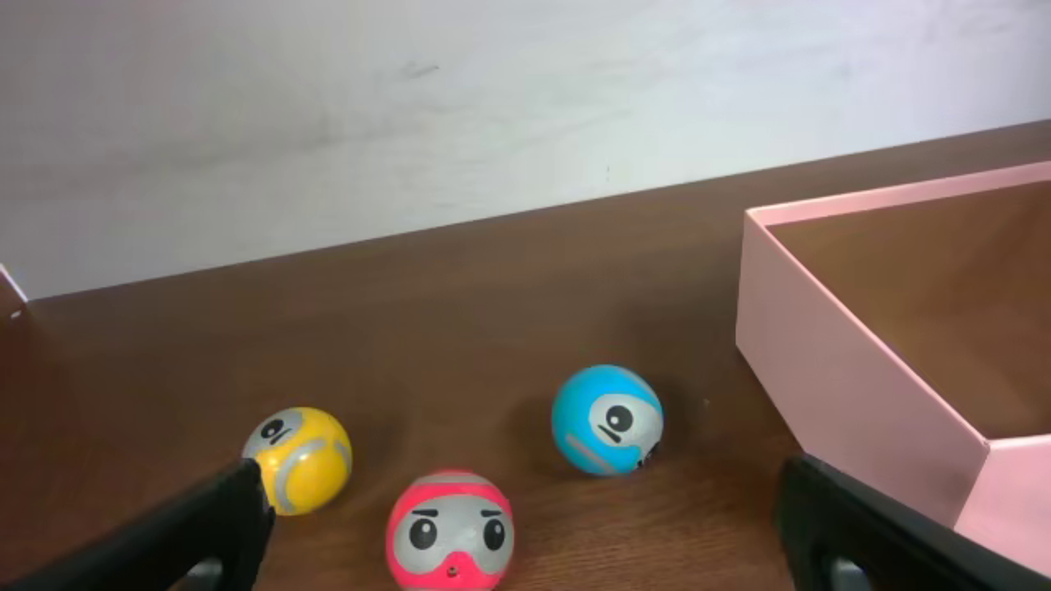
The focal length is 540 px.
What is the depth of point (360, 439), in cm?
34.9
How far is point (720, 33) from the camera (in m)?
0.537
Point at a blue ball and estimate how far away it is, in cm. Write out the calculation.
Location: (608, 412)
Endpoints: (567, 381), (646, 460)
Size in the image = √((646 − 567)² + (460 − 381)²) = 112 px
True size ≈ 5.6 cm
Distance = focal length × true size ÷ size in the image = 540 × 5.6 ÷ 112 = 27.0 cm
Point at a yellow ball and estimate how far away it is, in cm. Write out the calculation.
Location: (298, 445)
Endpoints: (277, 414), (327, 501)
Size in the image = √((327 − 277)² + (501 − 414)²) = 100 px
True size ≈ 5.4 cm
Distance = focal length × true size ÷ size in the image = 540 × 5.4 ÷ 100 = 29.2 cm
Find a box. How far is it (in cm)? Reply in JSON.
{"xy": [895, 301], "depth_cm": 35.6}
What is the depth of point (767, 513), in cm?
26.2
